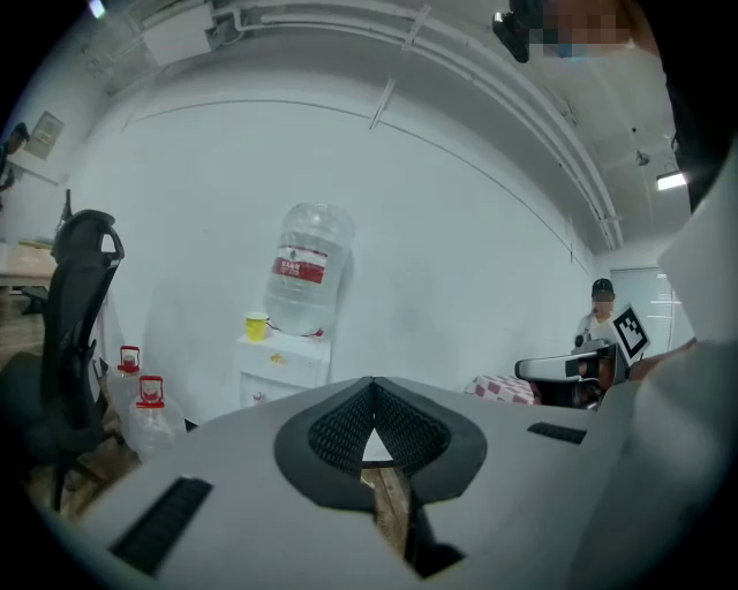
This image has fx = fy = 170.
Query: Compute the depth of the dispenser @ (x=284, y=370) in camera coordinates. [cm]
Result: 46.1 cm
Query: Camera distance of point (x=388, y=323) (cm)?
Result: 82.9 cm
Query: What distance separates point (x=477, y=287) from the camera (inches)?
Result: 37.2 in
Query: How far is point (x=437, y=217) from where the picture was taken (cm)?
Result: 88.8 cm
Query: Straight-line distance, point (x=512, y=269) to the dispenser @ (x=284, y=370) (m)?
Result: 1.430 m
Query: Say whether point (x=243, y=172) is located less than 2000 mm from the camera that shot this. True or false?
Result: True
